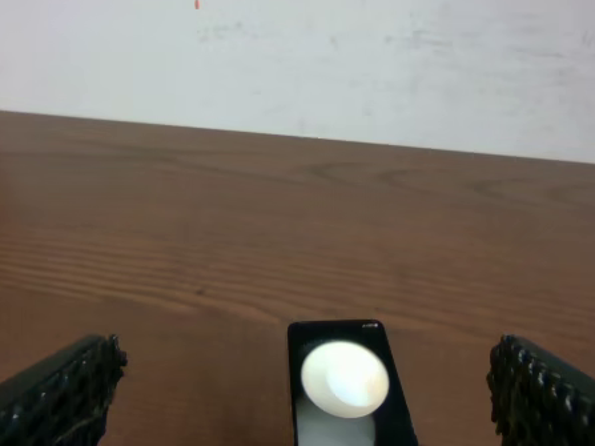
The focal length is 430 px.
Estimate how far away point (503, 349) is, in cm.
9.0
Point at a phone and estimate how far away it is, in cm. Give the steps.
Pixel: (349, 405)
Edge pixels: (290, 387), (399, 381)
Apparent size = √((399 - 290)² + (387 - 381)²) = 109 px
Real size ≈ 7.0 cm
Distance = focal length · real size / apparent size = 430 · 7.0 / 109 = 27.6 cm
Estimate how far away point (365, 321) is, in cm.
31.8
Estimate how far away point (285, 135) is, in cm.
62.0
